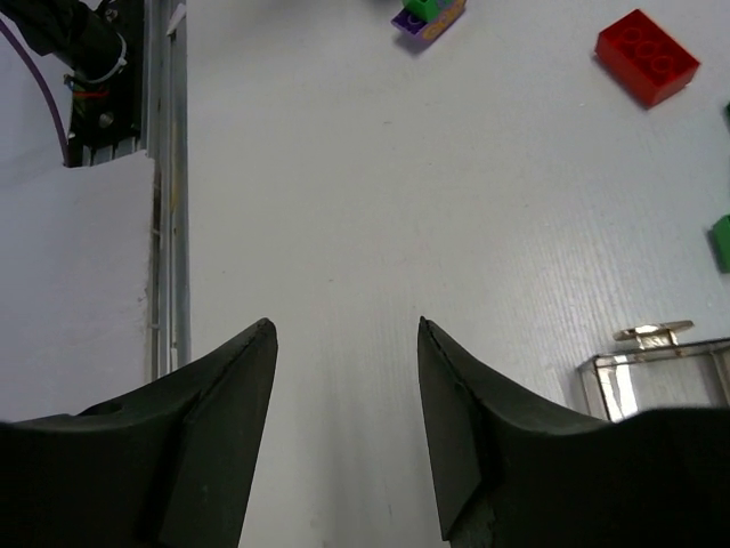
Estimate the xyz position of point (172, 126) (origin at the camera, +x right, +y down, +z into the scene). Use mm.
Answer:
(-203, -163, 468)

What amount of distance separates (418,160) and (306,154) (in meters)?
0.104

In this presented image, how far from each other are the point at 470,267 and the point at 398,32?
0.774 feet

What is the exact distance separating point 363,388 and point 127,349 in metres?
0.225

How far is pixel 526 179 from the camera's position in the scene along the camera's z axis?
33.3cm

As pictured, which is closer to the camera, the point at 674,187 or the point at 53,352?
the point at 674,187

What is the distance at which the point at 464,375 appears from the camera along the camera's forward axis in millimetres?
97

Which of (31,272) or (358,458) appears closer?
(358,458)

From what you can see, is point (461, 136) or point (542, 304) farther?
point (461, 136)

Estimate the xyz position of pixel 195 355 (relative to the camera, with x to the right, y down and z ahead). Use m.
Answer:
(-0.145, 0.064, 0.380)

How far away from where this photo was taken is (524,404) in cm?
8.1

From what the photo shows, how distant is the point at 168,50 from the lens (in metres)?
0.508

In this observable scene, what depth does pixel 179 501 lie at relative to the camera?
0.073m

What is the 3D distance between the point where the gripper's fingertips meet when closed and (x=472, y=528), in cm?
8.1

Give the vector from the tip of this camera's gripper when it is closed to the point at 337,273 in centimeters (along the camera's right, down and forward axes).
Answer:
(-1.6, -2.2, 21.1)

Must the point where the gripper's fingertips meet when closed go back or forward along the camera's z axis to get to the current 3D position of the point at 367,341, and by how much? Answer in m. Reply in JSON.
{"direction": "forward", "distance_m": 0.188}

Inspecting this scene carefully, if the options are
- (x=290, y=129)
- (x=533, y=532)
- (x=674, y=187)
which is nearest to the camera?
(x=533, y=532)

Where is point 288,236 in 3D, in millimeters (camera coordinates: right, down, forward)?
(-66, -38, 384)

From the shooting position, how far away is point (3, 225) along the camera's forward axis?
1.642 ft

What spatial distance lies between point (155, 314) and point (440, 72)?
0.331 meters

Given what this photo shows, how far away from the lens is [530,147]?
1.111 ft

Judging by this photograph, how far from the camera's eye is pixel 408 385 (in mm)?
319

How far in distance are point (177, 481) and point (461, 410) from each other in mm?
50

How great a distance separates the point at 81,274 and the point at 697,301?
0.519 metres

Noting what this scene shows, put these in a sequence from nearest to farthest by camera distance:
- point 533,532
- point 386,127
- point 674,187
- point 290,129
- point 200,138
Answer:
point 533,532
point 674,187
point 386,127
point 290,129
point 200,138

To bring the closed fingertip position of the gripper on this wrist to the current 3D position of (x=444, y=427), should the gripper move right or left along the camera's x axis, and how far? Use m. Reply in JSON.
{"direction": "right", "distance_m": 0.024}

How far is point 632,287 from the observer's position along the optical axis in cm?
29.2
